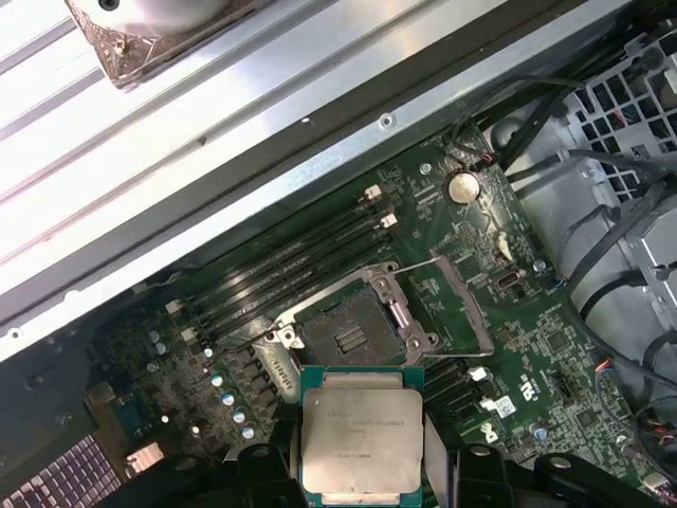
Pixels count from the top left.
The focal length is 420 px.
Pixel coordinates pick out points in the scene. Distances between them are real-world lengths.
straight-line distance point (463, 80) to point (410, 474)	136 mm
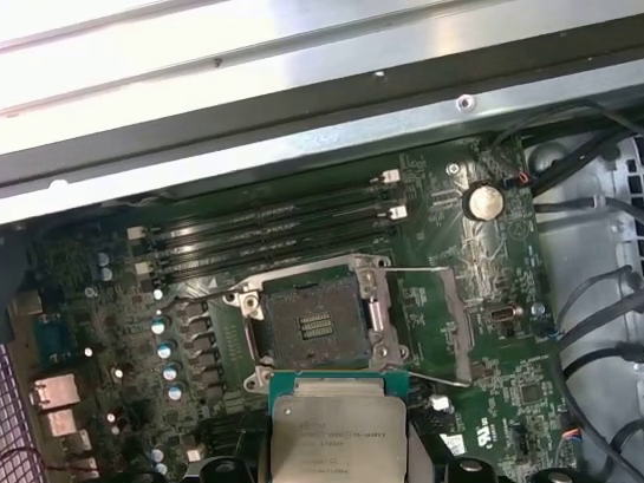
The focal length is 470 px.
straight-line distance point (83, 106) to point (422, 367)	276 mm
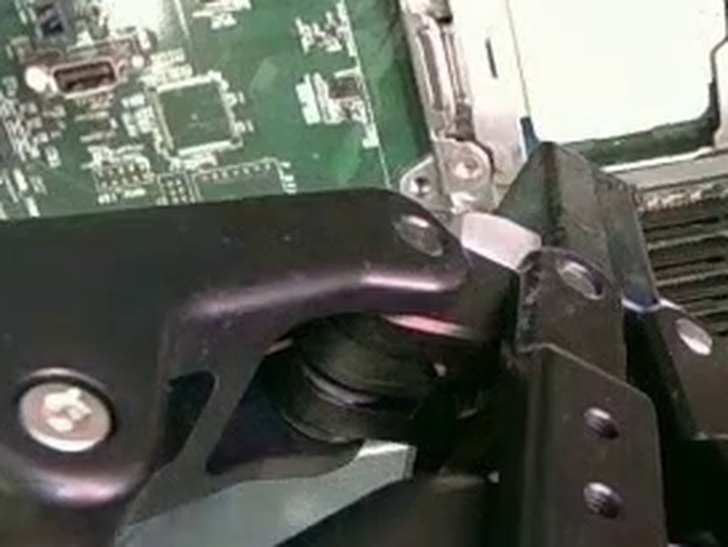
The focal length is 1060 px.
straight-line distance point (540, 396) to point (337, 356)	26 mm
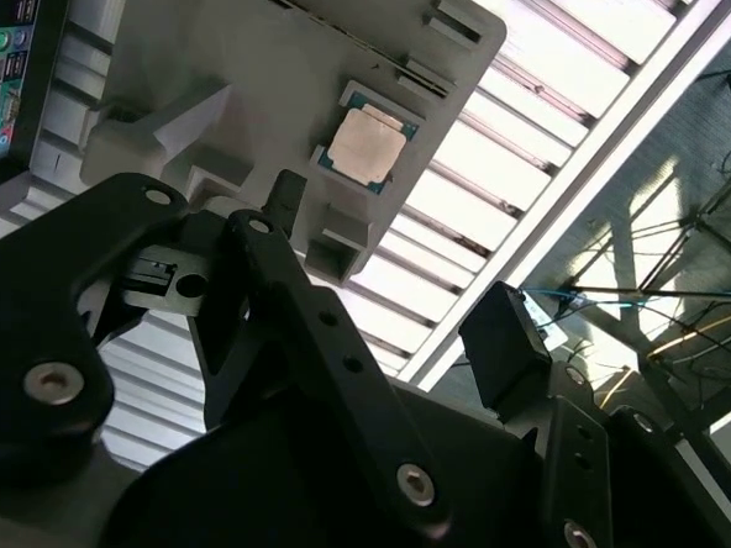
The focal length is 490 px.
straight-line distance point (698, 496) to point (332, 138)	288 mm
